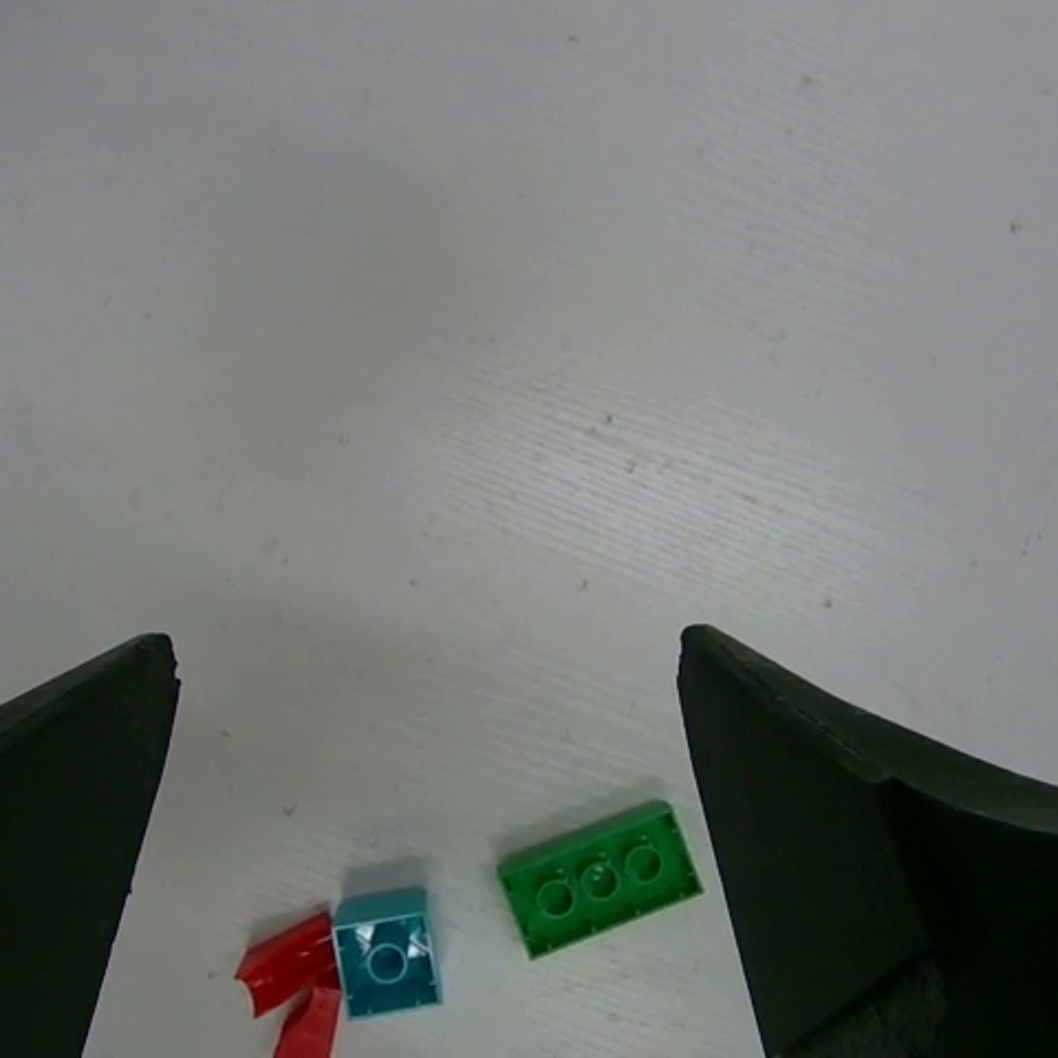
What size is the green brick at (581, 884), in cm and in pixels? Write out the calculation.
Physical size ≈ 6.3 cm
Edge pixels: (511, 912), (684, 844)
Size in the image = √((684 − 511)² + (912 − 844)²) = 186 px
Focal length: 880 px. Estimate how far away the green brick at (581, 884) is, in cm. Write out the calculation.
Distance from the camera = focal length × physical size ÷ size in the image = 880 × 6.3 ÷ 186 = 29.8 cm
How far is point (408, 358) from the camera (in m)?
0.309
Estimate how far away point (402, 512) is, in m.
0.308
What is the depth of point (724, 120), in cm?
31.3
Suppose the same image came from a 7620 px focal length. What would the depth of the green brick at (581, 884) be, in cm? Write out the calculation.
Distance from the camera = focal length × physical size ÷ size in the image = 7620 × 6.3 ÷ 186 = 258.1 cm
